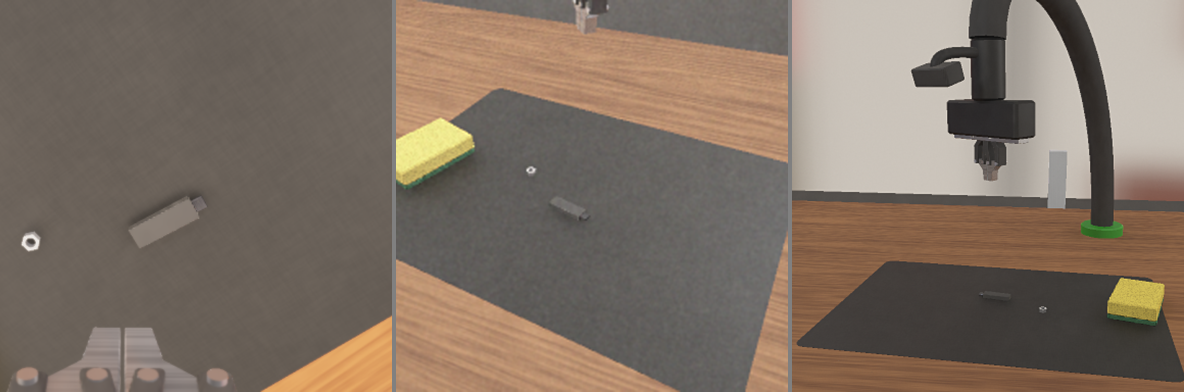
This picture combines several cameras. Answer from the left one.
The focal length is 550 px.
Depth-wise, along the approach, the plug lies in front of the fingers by 182 mm.
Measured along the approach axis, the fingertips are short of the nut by 188 mm.
